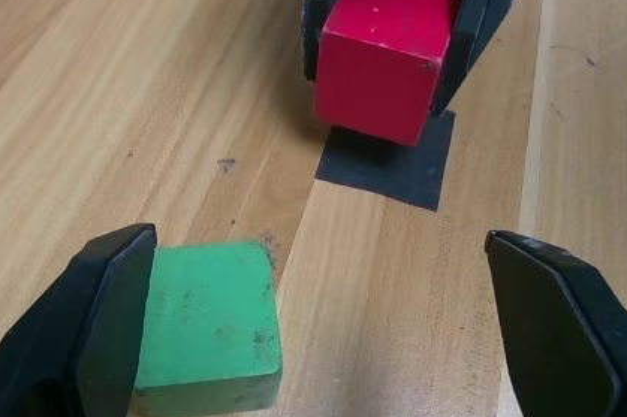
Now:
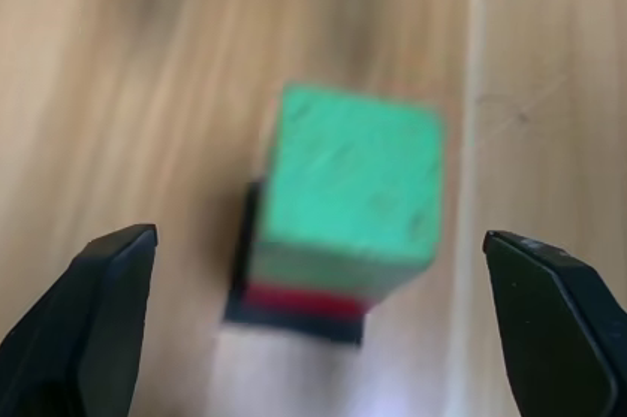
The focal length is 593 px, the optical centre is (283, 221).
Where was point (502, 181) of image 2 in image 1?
[570, 106]
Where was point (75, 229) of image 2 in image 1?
[204, 103]
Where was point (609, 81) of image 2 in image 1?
out of view
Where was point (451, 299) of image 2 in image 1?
[519, 185]
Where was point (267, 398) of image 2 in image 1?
[349, 236]
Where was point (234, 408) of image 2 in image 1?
[320, 240]
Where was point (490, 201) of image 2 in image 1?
[558, 118]
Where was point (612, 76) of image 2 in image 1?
out of view
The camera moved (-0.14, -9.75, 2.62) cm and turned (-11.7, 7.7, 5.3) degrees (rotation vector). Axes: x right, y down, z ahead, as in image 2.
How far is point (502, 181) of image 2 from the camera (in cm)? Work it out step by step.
Match in image 1: (570, 106)
Lens distortion: small
Without the rotation = (570, 106) rotated by (11.7, -7.7, -5.3) degrees = (475, -40)
Parallax in y = -40 - 181 = -221 px
Pixels from centre = -40 - 221 = -261 px
Depth = (focal length × move down - pixels from centre × move ahead) / parallax = (593 × (-9.75) - (-261) × 2.62) / (-221) = (-5781.75 - (-683.82)) / (-221) = -5097.93 / (-221) = 23.1 cm
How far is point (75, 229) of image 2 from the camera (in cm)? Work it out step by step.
Match in image 1: (204, 103)
Lens distortion: small
Without the rotation = (204, 103) rotated by (11.7, -7.7, -5.3) degrees = (95, -23)
Parallax in y = -23 - 229 = -252 px
Pixels from centre = -23 - 221 = -244 px
Depth = (focal length × move down - pixels from centre × move ahead) / parallax = (593 × (-9.75) - (-244) × 2.62) / (-252) = (-5781.75 - (-639.28)) / (-252) = -5142.47 / (-252) = 20.4 cm
